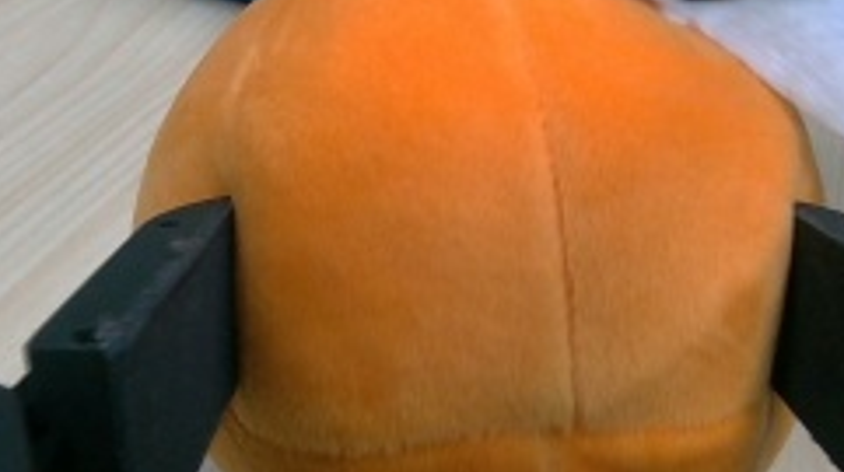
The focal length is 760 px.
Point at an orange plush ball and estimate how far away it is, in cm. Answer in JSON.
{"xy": [513, 169], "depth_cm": 7.7}
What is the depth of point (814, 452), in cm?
18.7
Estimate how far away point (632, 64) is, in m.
0.10
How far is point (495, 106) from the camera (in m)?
0.08
